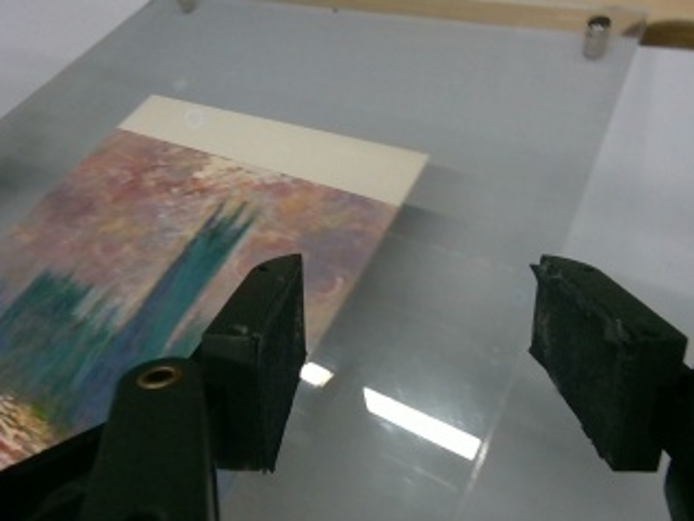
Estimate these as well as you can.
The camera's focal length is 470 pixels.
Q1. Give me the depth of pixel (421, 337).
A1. Pixel (421, 337) sits about 15.2 cm away.

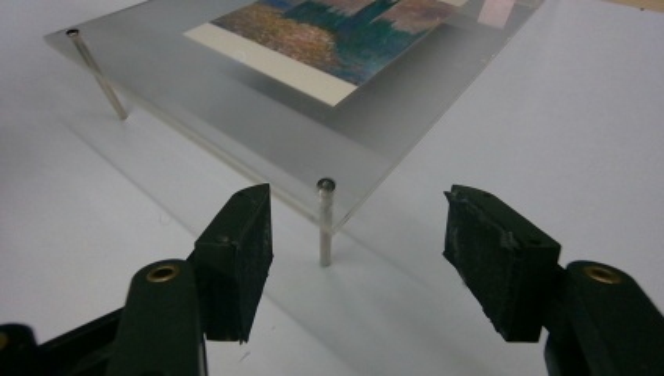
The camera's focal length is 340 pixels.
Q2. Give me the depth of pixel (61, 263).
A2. Pixel (61, 263) sits about 21.1 cm away.

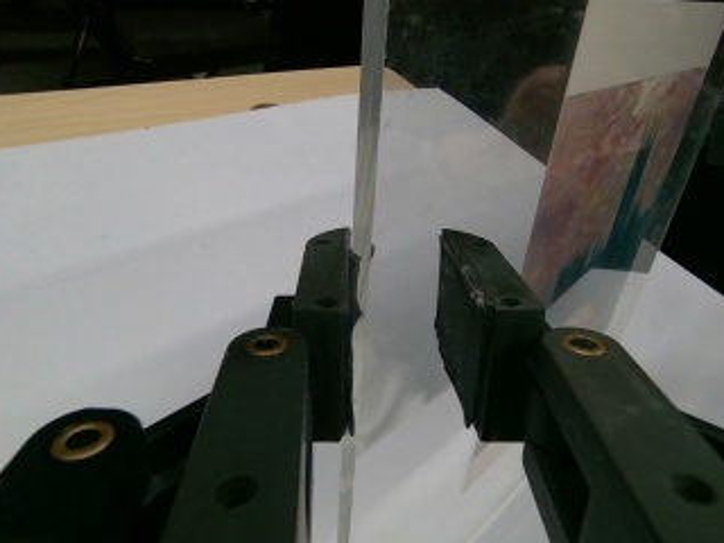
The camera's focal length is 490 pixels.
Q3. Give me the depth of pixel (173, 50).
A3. Pixel (173, 50) sits about 103.8 cm away.

